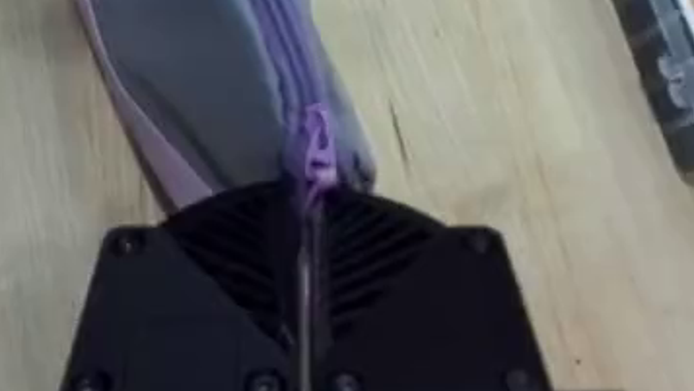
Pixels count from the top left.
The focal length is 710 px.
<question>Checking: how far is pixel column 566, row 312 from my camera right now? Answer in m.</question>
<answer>Estimated at 0.331 meters.</answer>
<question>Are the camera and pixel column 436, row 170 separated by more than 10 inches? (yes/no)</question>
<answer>Yes.</answer>
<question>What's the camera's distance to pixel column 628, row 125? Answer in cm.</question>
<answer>The camera is 36.4 centimeters from pixel column 628, row 125.</answer>
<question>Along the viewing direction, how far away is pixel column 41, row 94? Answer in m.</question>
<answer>I'd say 0.294 meters.</answer>
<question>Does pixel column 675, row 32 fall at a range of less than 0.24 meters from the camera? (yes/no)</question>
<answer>No.</answer>
